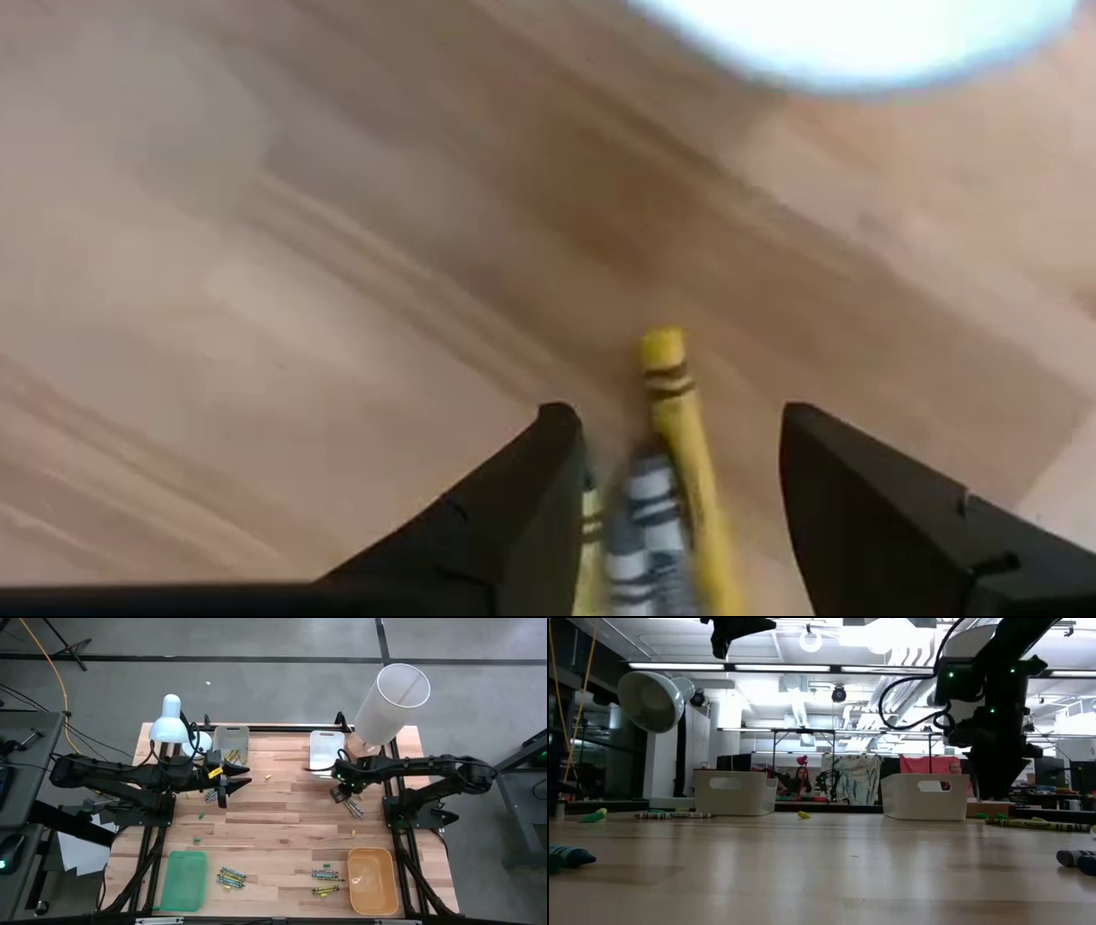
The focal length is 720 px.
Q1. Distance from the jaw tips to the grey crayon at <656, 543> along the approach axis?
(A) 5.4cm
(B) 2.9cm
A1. B

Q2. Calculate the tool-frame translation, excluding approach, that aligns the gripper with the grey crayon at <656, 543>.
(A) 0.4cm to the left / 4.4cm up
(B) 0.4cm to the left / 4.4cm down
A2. B

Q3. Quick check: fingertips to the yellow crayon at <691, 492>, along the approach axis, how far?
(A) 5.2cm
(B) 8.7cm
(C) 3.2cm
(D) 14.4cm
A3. C

